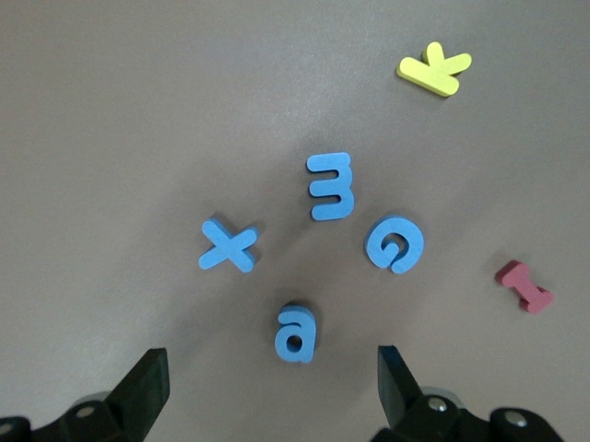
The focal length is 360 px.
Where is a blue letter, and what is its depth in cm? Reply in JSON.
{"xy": [298, 321], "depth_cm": 21.0}
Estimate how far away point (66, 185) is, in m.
0.204
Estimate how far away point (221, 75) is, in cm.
19.3
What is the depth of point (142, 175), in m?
0.202
